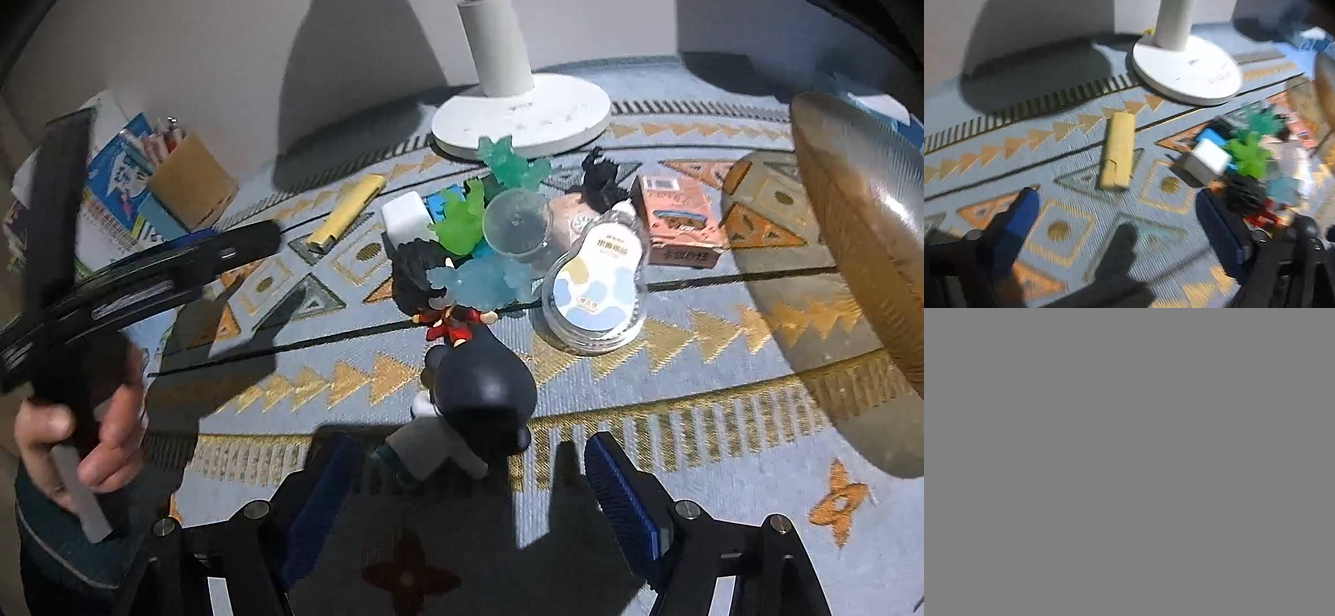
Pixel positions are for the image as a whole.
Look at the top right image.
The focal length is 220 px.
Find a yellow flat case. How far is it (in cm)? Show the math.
Pixel: (1117, 156)
Endpoints: (1103, 150), (1134, 153)
Apparent size = sqrt((1134 - 1103)**2 + (153 - 150)**2) = 31 px
Actual size ~ 2.7 cm
Depth = focal length * actual size / apparent size = 220 * 2.7 / 31 = 19.2 cm
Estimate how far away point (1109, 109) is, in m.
0.235
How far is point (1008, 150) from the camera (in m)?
0.197
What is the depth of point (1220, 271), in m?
0.133
